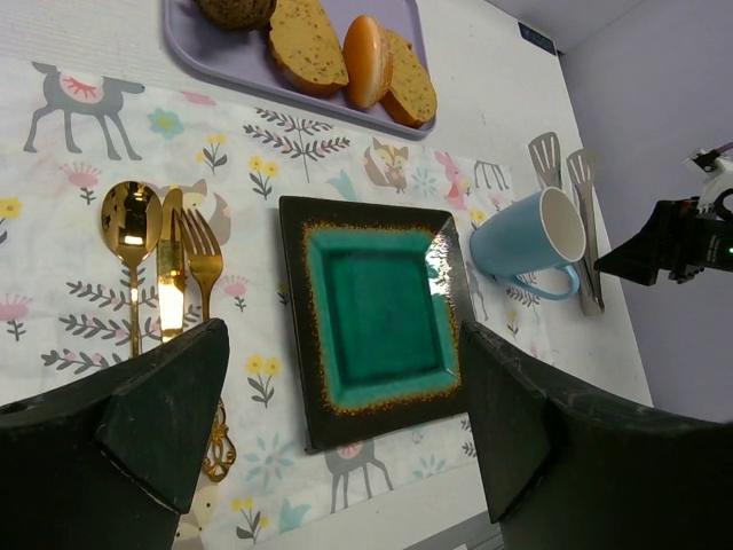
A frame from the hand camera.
[request] depth of pixel (260, 149)
[a] 40 cm
[b] 80 cm
[reply] a
[request] Give me the depth of pixel (393, 94).
[a] 96 cm
[b] 24 cm
[c] 48 cm
[d] 12 cm
[reply] c
[request] Along the viewing direction, how far away is pixel (252, 315)?
[a] 77 cm
[b] 36 cm
[reply] b
[request] Not the pixel distance, the real one: how far is pixel (393, 94) from pixel (260, 149)?
[a] 81 cm
[b] 37 cm
[c] 8 cm
[d] 17 cm
[reply] d
[request] What's farther from the viewpoint: pixel (654, 394) or pixel (34, 167)?
[a] pixel (654, 394)
[b] pixel (34, 167)
[reply] a
[request] Depth check: which is nearer the camera, pixel (346, 178) or pixel (622, 497)?
[a] pixel (346, 178)
[b] pixel (622, 497)
[reply] b
[request] Report the point-to-point distance between pixel (654, 394) and pixel (34, 167).
[a] 46 cm
[b] 24 cm
[c] 88 cm
[reply] c
